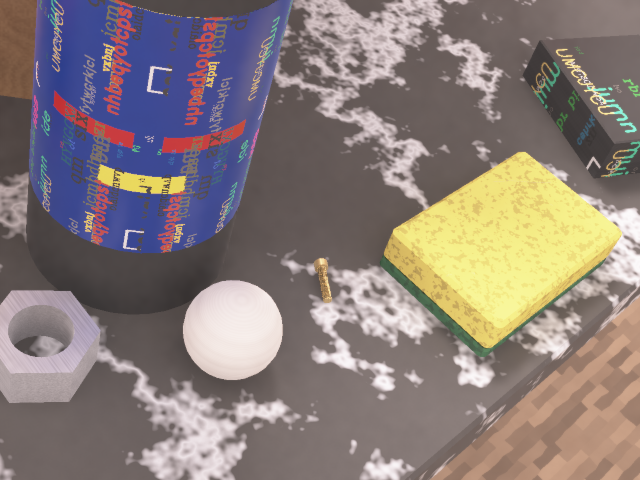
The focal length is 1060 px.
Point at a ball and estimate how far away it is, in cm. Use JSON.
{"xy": [232, 330], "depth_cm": 40.5}
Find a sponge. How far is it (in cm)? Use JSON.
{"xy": [499, 251], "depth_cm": 48.4}
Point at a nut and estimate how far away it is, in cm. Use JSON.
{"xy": [52, 323], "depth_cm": 41.9}
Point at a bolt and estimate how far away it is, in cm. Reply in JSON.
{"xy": [323, 278], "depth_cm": 47.5}
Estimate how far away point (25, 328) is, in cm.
41.8
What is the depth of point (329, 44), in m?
0.597
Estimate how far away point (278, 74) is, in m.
0.569
